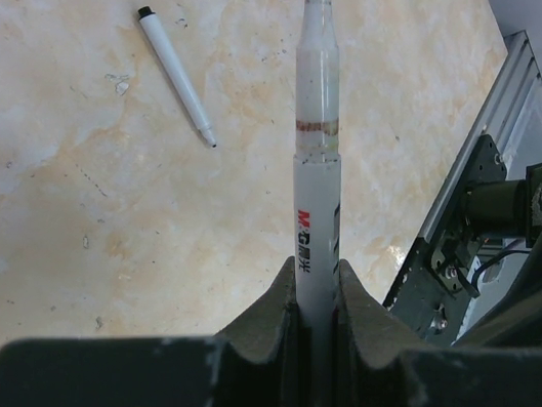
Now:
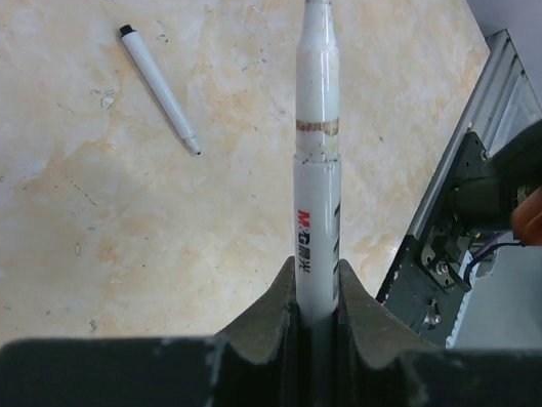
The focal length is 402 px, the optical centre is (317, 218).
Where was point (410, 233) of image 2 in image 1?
[421, 235]
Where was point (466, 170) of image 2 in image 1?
[479, 174]
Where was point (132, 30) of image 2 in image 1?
[151, 12]
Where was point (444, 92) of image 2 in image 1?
[461, 93]
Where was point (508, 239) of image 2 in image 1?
[520, 246]
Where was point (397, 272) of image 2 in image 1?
[406, 275]
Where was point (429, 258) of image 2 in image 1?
[439, 262]
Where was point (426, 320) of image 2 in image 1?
[433, 324]
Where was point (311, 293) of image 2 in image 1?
moved
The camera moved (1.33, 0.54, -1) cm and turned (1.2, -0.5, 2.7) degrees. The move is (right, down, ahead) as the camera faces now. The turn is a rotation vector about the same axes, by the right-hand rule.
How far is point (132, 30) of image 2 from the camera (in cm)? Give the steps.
Match in image 1: (151, 12)
Lens distortion: small
Corrected for the turn = (151, 12) rotated by (-1.2, 0.5, -2.7) degrees = (148, 31)
Disparity in x = 148 - 132 = 16 px
Pixels from centre = 148 - 317 = -169 px
Depth = (focal length * move right - pixels from centre * move ahead) / disparity = (402 * 1.33 - (-169) * (-1)) / 16 = (534.66 - 169) / 16 = 365.66 / 16 = 22.9 cm
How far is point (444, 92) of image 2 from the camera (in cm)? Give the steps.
Match in image 1: (461, 93)
Lens distortion: small
Corrected for the turn = (461, 93) rotated by (-1.2, 0.5, -2.7) degrees = (458, 95)
Disparity in x = 458 - 444 = 14 px
Pixels from centre = 458 - 317 = 141 px
Depth = (focal length * move right - pixels from centre * move ahead) / disparity = (402 * 1.33 - 141 * (-1)) / 14 = (534.66 - (-141)) / 14 = 675.66 / 14 = 48.3 cm
